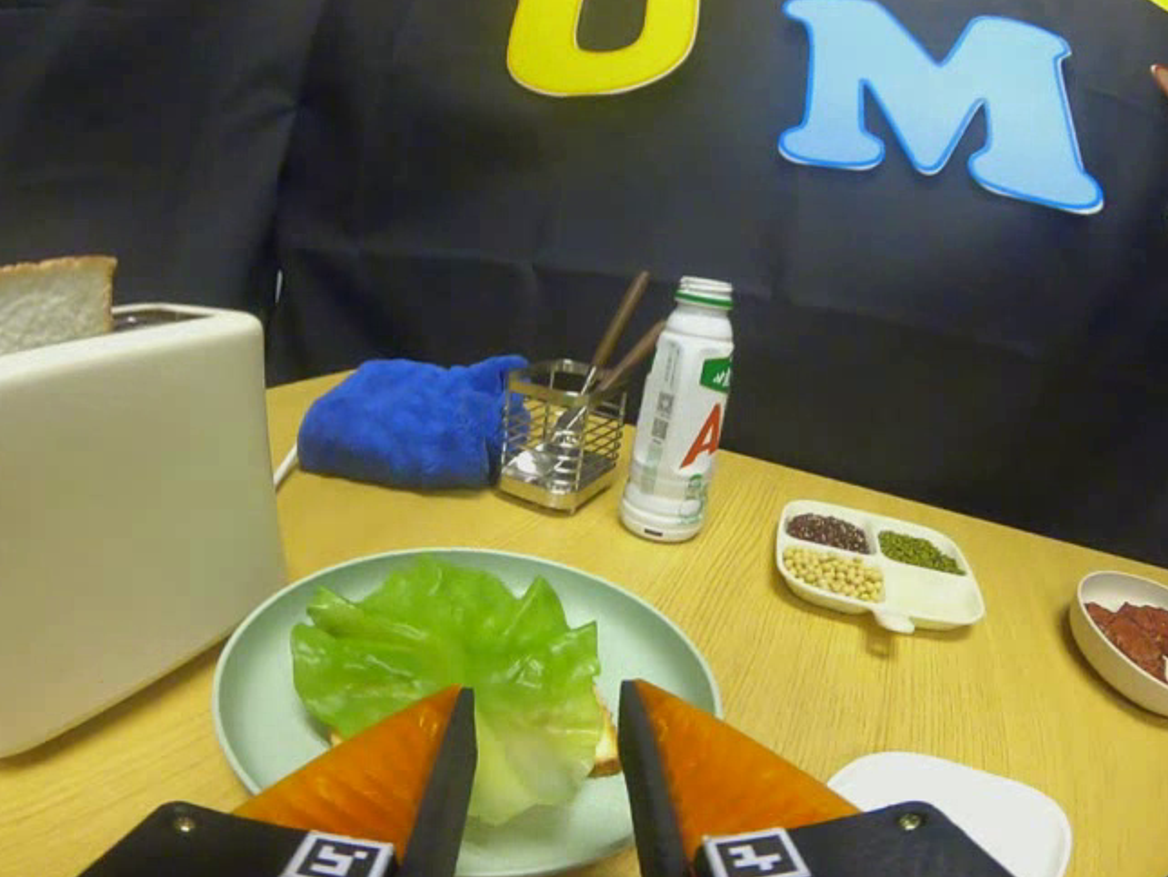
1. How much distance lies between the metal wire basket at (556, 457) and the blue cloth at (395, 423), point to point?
5.0 inches
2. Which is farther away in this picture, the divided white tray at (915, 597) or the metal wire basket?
The metal wire basket
